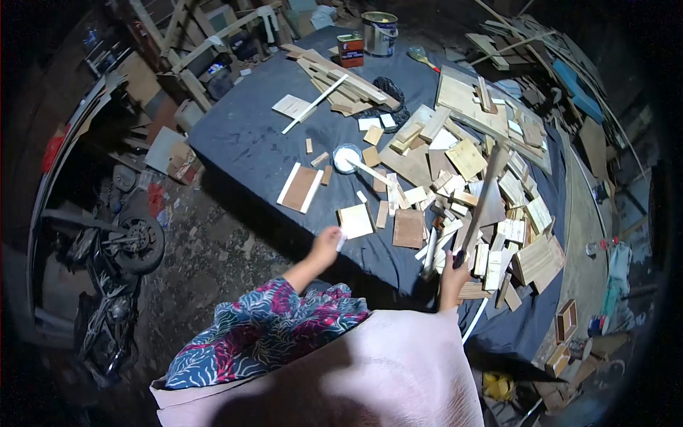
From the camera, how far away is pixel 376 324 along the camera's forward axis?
22.8 cm

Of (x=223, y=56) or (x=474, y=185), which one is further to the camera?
(x=223, y=56)

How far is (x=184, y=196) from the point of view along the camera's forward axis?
1.67m

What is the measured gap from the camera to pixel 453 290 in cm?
39.9

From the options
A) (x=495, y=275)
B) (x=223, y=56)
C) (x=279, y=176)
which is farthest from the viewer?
(x=223, y=56)

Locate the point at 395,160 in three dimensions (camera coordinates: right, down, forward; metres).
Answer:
(0.205, -0.183, 0.692)

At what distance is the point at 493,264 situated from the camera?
20.88 inches

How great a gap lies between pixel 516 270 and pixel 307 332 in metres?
0.69

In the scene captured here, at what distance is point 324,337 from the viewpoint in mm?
223

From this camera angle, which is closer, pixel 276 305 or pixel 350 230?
pixel 276 305

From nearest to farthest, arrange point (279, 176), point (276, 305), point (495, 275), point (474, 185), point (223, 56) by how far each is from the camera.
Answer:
point (276, 305) → point (495, 275) → point (474, 185) → point (279, 176) → point (223, 56)

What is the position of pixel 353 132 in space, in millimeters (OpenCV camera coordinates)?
(76, -305, 766)

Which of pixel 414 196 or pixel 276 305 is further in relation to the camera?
pixel 414 196

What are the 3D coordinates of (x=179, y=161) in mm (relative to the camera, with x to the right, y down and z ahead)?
(-1495, -519, 1682)

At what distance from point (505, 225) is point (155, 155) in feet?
8.99

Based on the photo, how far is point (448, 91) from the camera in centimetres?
76.0

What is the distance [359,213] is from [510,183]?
1.802 ft

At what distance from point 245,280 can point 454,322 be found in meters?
1.35

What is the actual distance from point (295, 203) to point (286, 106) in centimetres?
45.5

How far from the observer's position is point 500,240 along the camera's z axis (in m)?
0.55

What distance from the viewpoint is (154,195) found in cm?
169.0

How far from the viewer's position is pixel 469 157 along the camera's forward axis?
24.15 inches

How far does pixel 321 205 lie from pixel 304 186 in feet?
0.28
